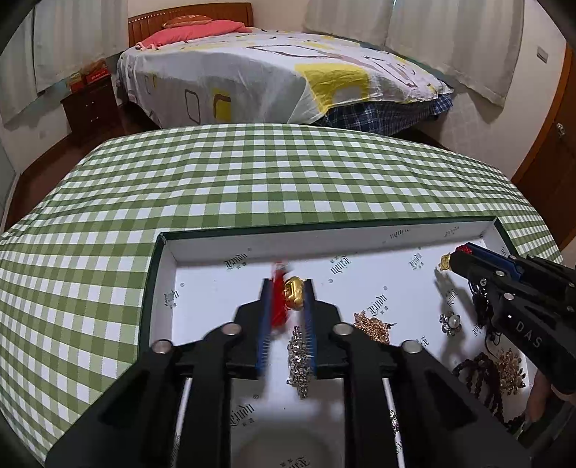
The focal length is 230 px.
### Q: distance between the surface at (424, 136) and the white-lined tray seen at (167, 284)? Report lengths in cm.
181.4 cm

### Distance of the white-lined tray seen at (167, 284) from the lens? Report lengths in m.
0.134 m

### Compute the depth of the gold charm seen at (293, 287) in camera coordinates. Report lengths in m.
0.141 m

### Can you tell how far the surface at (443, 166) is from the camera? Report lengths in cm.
31.7 cm

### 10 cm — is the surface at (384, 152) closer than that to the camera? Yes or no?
no

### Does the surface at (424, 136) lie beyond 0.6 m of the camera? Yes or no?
yes

